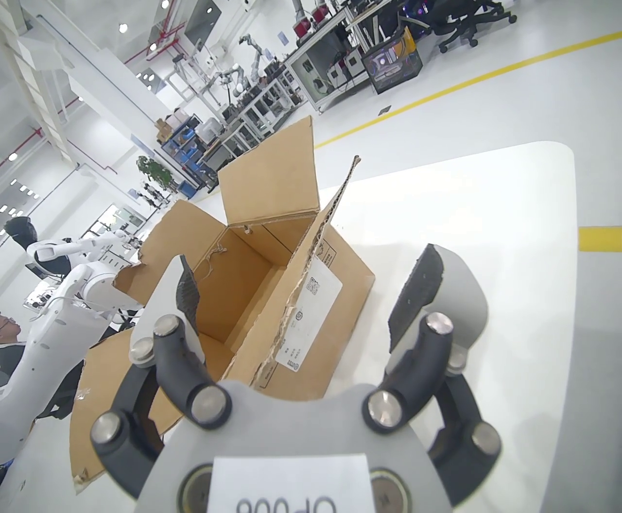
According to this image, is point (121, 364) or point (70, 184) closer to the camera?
point (121, 364)

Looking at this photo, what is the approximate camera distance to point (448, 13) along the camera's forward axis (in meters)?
2.01

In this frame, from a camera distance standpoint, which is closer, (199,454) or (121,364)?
(199,454)

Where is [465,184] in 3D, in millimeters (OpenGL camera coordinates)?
(270, 108, -367)

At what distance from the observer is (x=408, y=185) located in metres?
0.46

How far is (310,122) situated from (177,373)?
0.995ft

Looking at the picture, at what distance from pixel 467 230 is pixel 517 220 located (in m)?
0.06

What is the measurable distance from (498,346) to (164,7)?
28.561 ft

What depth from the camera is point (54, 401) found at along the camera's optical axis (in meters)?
1.49

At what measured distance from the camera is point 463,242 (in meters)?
0.32

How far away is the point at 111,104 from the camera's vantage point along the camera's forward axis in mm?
5501

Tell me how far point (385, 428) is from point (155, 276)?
50.3 centimetres

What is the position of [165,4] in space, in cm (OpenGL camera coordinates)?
(-330.7, 609.0, -520.2)

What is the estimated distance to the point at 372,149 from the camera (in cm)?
191.4

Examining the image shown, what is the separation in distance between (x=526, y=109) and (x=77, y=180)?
866.5 cm

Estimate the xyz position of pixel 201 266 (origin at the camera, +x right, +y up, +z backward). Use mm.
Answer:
(-212, -36, -500)

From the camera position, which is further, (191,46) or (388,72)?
(191,46)

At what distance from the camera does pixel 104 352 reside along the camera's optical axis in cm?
35.7

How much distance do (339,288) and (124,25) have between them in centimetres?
851.9

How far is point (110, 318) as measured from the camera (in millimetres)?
470

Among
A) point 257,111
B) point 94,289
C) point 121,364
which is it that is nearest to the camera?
point 121,364

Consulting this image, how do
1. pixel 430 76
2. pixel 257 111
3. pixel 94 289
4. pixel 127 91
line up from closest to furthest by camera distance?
pixel 94 289 → pixel 430 76 → pixel 257 111 → pixel 127 91

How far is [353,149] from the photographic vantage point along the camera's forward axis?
216.3 centimetres
